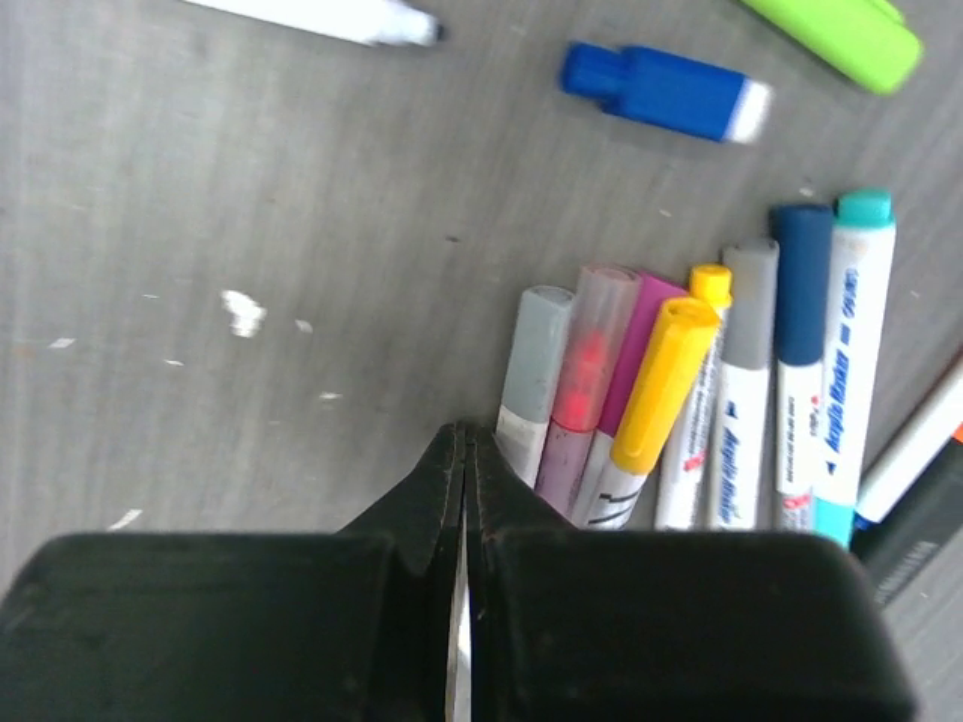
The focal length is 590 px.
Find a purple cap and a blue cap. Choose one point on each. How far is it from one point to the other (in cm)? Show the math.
Purple cap: pixel (656, 292), depth ~ 13.1 cm
Blue cap: pixel (801, 226), depth ~ 13.2 cm
Difference across the image ~ 3.7 cm
Depth difference = 13.2 - 13.1 = 0.1 cm
Straight-line distance = sqrt(difference across the image**2 + depth difference**2) = sqrt(3.7**2 + 0.1**2) = 3.7 cm
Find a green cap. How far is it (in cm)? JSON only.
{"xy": [864, 38], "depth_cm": 11.3}
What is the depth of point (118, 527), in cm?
14.7
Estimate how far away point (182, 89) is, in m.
0.106
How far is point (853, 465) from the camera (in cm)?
16.6
